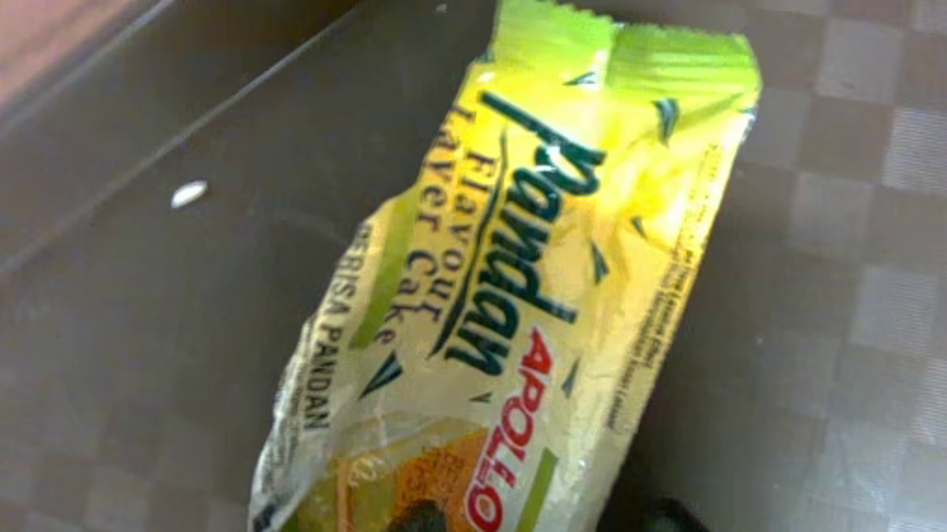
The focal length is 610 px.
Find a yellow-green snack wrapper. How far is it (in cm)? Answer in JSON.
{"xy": [475, 361], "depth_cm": 8.5}
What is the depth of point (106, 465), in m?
0.115
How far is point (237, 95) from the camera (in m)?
0.113
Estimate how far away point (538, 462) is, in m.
0.083
